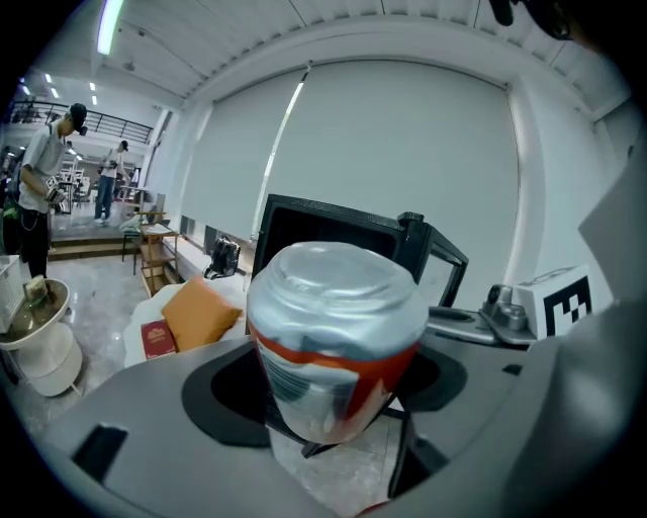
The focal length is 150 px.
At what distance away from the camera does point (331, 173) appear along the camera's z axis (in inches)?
35.68

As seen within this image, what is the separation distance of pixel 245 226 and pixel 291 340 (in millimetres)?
1355

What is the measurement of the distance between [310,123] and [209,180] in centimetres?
129.2

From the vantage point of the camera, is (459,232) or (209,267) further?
(209,267)

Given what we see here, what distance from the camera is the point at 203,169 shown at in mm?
1431

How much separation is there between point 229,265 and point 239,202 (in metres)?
0.57

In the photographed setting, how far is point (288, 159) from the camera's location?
3.298 feet

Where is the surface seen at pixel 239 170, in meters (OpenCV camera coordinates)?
(-0.799, -0.826, 1.202)

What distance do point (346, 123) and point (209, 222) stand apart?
5.246ft

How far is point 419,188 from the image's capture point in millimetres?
737

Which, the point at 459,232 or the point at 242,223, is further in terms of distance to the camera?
the point at 242,223

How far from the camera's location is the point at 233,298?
808 millimetres

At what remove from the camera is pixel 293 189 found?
1007 millimetres

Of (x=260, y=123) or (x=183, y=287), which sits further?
(x=260, y=123)

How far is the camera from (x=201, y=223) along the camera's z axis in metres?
1.49

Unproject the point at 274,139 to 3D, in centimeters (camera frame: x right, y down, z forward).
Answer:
(-41.6, -99.5, 104.3)

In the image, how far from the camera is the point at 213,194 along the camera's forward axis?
1359mm

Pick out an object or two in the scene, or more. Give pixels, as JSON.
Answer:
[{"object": "drink can", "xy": [333, 344]}]
